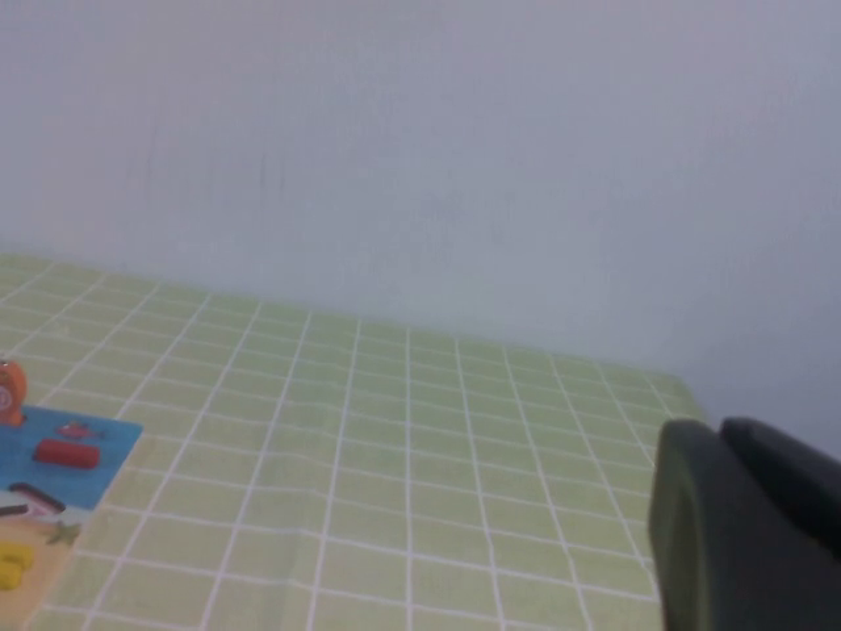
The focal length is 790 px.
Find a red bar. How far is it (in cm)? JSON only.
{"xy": [57, 452], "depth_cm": 44.7}
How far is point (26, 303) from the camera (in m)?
0.65
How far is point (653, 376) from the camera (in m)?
0.78
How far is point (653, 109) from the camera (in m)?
0.69
